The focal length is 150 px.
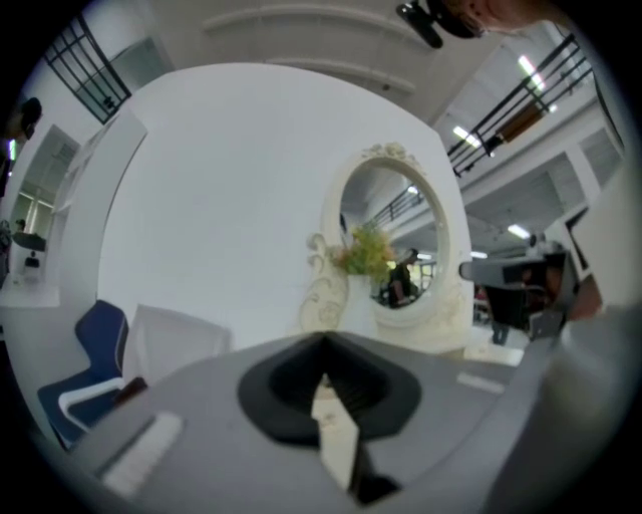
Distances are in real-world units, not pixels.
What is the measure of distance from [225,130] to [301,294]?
0.827 meters

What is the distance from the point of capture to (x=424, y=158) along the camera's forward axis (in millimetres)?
607

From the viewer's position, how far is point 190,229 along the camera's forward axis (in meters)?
0.442

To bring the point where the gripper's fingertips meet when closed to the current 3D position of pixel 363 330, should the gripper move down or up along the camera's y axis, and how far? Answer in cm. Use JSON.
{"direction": "down", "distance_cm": 10.9}

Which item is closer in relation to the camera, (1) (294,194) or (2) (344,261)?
(2) (344,261)

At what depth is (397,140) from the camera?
602mm

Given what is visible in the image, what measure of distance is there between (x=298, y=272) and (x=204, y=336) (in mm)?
349

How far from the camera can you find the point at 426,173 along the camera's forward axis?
522mm

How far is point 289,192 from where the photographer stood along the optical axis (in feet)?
1.631

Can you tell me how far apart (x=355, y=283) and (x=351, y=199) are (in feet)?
1.088

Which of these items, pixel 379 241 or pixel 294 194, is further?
pixel 294 194

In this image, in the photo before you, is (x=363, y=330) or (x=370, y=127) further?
(x=370, y=127)

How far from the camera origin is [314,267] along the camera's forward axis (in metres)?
0.436

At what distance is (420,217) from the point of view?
567mm

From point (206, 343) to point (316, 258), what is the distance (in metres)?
0.408

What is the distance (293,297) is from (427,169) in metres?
0.840

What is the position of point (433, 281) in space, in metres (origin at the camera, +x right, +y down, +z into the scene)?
(0.433, 0.095, 0.503)

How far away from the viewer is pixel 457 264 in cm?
48.2

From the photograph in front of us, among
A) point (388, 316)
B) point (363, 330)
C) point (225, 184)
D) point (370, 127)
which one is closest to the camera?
point (363, 330)

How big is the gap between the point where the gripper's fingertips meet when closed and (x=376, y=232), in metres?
0.254

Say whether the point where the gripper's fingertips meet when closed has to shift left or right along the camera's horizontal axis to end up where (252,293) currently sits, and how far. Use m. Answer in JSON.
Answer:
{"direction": "left", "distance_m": 0.224}

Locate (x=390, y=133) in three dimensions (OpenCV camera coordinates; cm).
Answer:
(35.3, -63.8, 60.6)

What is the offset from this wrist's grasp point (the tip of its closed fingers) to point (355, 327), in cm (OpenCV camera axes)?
(6.7, 10.3, 20.3)

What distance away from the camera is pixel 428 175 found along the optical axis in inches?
20.58

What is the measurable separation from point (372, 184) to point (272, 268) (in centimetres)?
49.6

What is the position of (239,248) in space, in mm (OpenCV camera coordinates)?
(-267, -28, 453)

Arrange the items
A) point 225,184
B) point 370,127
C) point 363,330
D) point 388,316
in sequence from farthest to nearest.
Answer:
point 370,127, point 225,184, point 388,316, point 363,330
